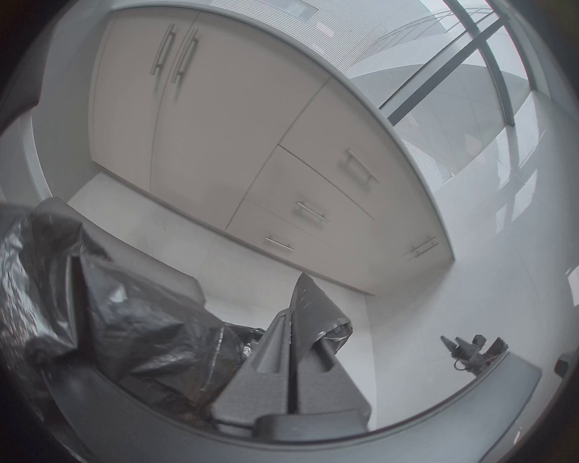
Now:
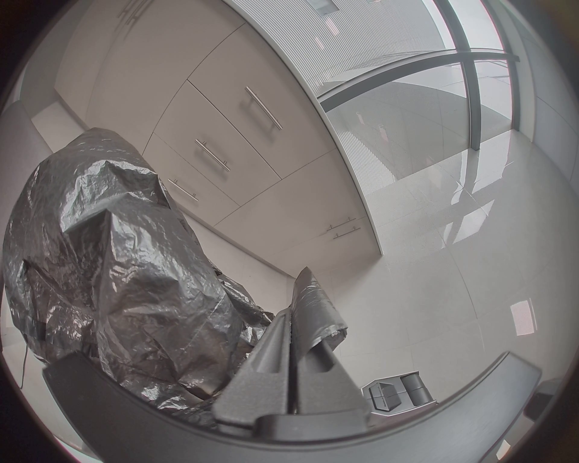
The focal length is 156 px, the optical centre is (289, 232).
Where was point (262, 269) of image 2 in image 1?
[344, 292]
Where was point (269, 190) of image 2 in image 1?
[362, 230]
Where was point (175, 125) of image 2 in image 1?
[270, 189]
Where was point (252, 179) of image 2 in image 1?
[348, 224]
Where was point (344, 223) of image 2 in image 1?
[424, 242]
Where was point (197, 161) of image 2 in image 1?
[294, 217]
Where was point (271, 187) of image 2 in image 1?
[364, 228]
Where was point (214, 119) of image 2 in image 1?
[312, 180]
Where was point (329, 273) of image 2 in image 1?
[407, 285]
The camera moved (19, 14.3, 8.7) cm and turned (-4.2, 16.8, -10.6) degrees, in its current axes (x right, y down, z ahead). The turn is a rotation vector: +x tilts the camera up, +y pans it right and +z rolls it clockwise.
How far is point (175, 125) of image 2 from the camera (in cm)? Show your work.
Match in image 1: (270, 189)
Lens distortion: too large to triangulate
Depth ~ 36.7 cm
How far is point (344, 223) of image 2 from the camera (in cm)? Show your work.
Match in image 1: (424, 242)
Lens distortion: too large to triangulate
Depth ~ 73.0 cm
